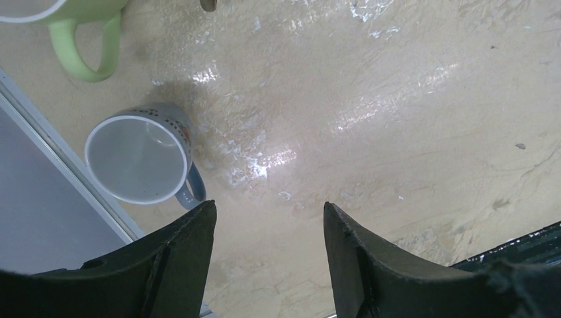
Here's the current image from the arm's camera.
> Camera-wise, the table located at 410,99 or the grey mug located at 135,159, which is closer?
grey mug
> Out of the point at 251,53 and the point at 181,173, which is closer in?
point at 181,173
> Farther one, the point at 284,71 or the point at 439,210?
point at 439,210
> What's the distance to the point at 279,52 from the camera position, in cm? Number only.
26.0
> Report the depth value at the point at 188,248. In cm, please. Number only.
10.5
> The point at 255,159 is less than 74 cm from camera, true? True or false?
true
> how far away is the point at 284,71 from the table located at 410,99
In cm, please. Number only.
13.2
